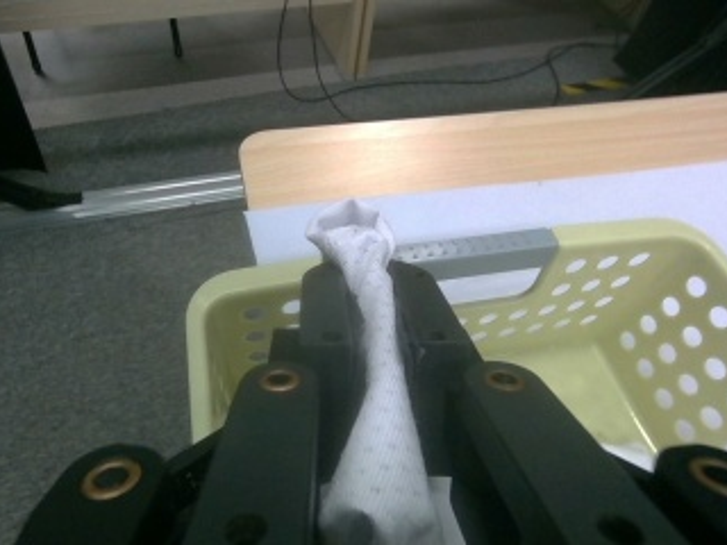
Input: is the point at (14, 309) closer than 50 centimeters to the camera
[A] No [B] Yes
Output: A
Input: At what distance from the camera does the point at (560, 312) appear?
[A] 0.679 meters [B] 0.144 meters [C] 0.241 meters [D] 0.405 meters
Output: C
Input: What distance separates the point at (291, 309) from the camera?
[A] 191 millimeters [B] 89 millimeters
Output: A
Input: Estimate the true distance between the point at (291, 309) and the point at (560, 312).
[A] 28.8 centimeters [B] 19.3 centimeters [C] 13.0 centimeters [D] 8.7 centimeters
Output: C
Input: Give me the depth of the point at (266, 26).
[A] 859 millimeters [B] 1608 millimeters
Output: B
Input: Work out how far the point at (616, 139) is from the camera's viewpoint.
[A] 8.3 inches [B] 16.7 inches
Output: B
